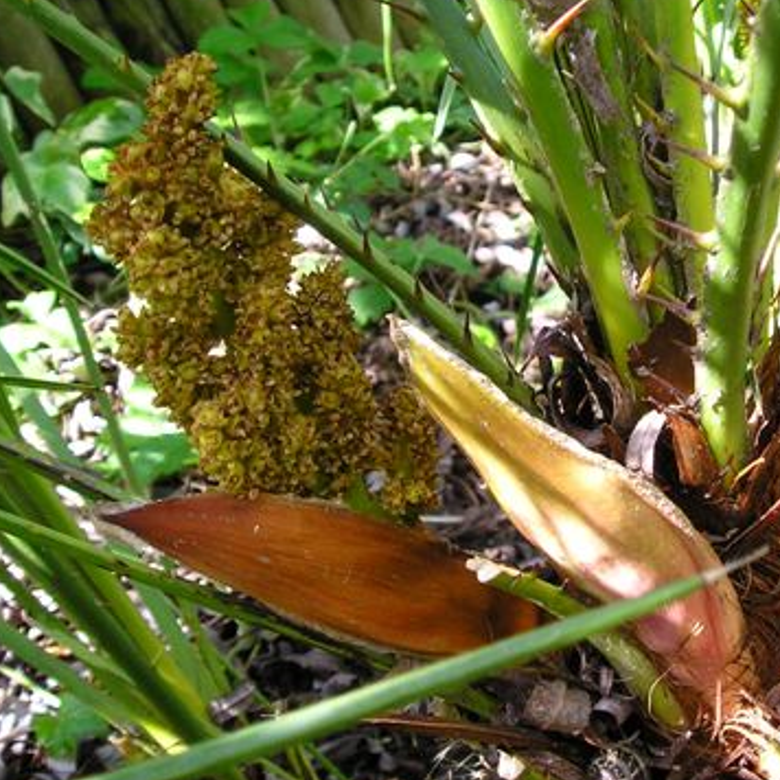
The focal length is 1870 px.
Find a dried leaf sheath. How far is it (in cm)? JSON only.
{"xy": [334, 568], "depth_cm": 65.0}
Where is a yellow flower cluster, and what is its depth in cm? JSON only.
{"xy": [244, 318], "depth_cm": 63.4}
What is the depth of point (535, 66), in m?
0.60
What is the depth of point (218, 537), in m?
0.63
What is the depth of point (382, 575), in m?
0.66
